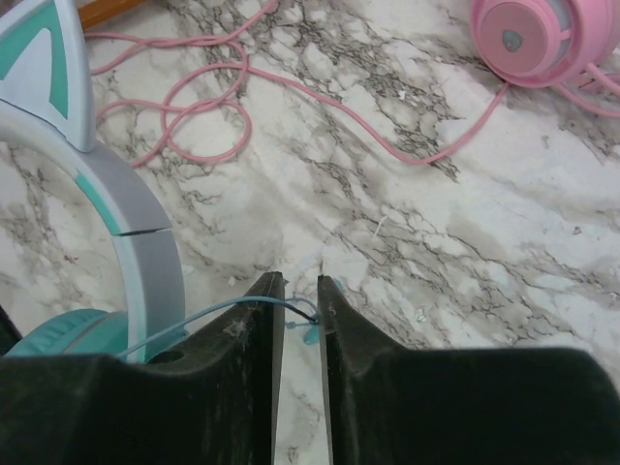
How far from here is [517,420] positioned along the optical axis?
0.030m

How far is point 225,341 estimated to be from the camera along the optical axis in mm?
84

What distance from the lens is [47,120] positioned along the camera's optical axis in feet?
0.389

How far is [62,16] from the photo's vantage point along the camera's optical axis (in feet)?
0.381

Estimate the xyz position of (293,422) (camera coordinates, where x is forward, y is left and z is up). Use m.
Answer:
(0.307, 0.016, -0.153)

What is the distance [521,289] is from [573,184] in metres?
0.100

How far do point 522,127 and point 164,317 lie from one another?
328mm

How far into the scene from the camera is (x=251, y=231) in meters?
0.334

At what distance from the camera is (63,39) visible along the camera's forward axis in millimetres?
116

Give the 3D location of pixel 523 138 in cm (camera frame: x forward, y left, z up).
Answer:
(32.4, -18.1, 8.4)

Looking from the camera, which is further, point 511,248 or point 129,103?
point 129,103

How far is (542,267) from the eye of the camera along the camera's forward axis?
0.307 meters

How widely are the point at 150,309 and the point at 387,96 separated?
0.955 feet

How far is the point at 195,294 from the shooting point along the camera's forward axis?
0.330m

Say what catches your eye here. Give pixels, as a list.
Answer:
- thin teal cable (213, 309)

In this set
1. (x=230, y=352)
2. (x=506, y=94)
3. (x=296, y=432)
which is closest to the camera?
(x=230, y=352)

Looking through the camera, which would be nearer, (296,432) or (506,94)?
(296,432)

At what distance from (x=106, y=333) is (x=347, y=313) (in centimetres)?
7.9
